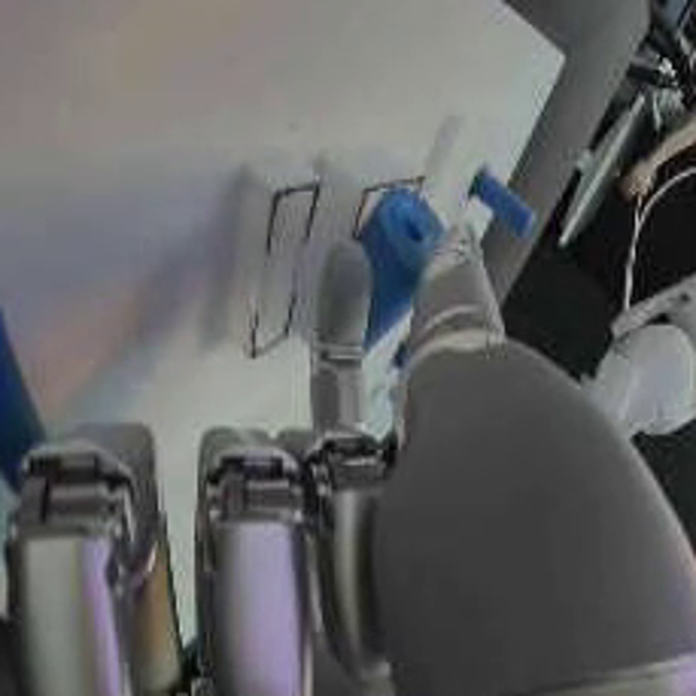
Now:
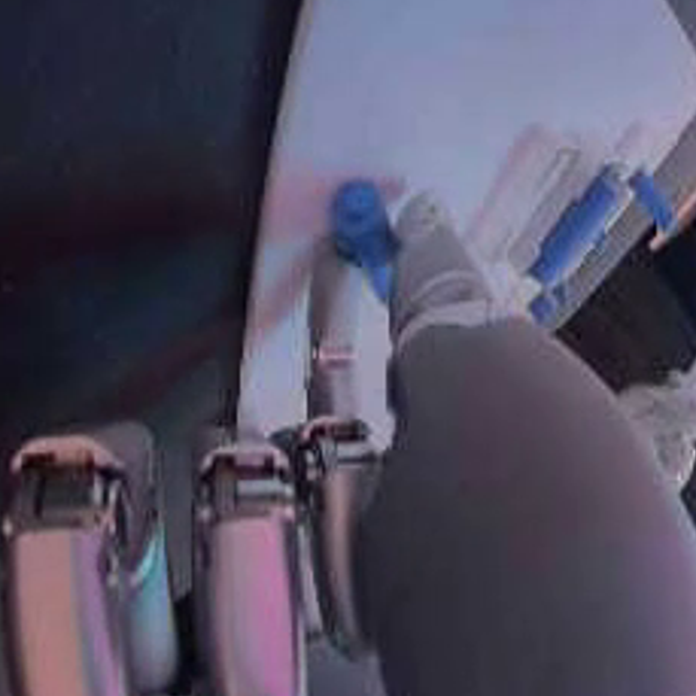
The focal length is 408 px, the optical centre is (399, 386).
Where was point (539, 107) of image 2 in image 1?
[234, 148]
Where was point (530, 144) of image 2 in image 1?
[249, 198]
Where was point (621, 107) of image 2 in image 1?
[411, 104]
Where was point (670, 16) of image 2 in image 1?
out of view
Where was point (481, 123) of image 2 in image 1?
[127, 208]
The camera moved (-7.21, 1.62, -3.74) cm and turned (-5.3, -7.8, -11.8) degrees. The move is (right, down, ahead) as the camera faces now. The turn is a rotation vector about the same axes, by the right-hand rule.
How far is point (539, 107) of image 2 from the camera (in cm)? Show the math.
In image 1: (234, 148)
Lens distortion: too large to triangulate
Estimated depth ~ 13.6 cm
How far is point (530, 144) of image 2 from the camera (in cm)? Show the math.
In image 1: (249, 198)
Lens distortion: too large to triangulate
Estimated depth ~ 15.1 cm
